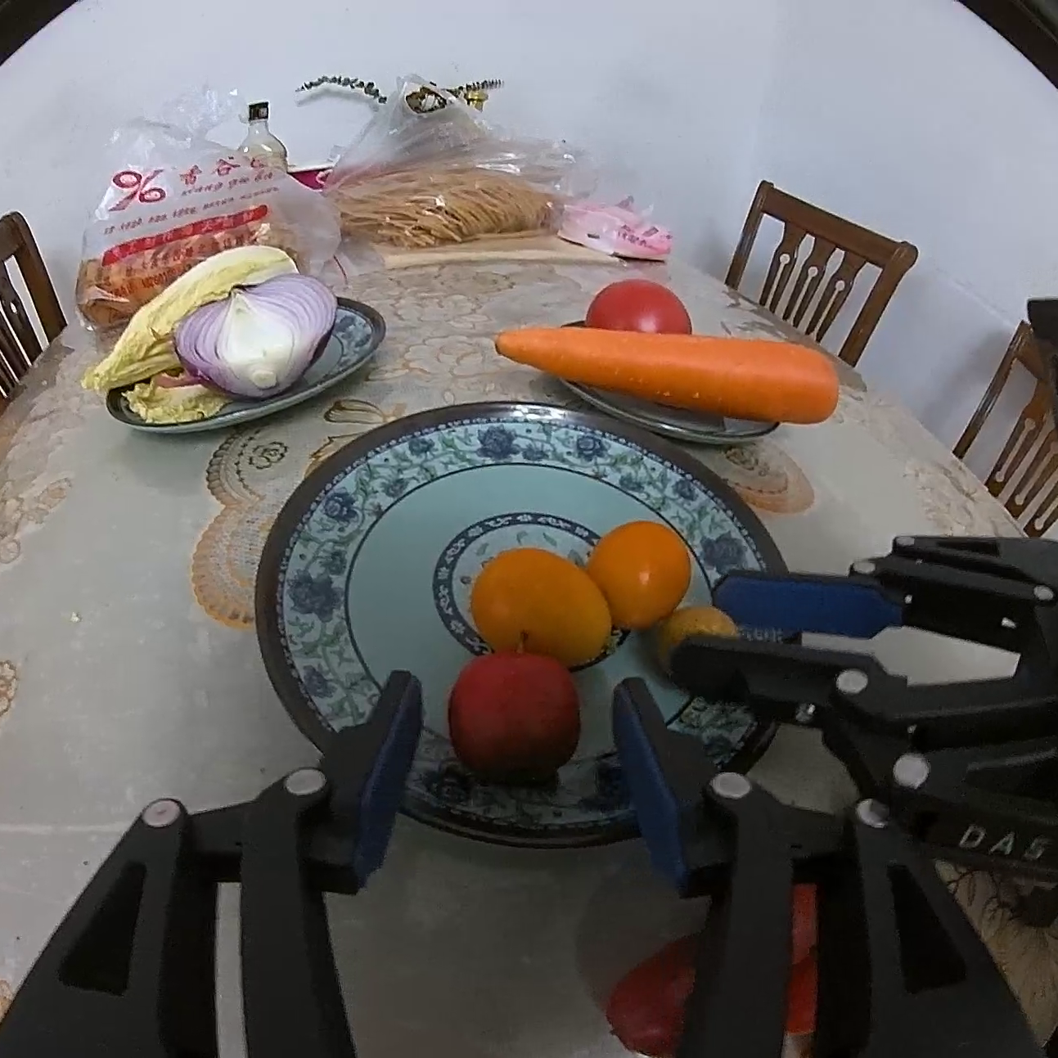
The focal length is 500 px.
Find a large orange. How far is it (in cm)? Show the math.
Location: (641, 559)
Edge pixels: (619, 526), (666, 616)
Size in the image = sqrt((666 - 619)**2 + (616 - 526)**2) = 102 px
Actual size ~ 3.0 cm
Distance from the camera = focal length * actual size / size in the image = 500 * 3.0 / 102 = 14.7 cm
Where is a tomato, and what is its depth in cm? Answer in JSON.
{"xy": [637, 304], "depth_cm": 25.0}
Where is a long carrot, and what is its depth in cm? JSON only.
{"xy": [718, 375], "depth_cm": 21.5}
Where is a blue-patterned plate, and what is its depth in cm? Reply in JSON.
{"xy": [377, 548], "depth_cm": 16.8}
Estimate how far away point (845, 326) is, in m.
0.82
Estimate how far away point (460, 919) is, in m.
0.10
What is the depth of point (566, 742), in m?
0.11
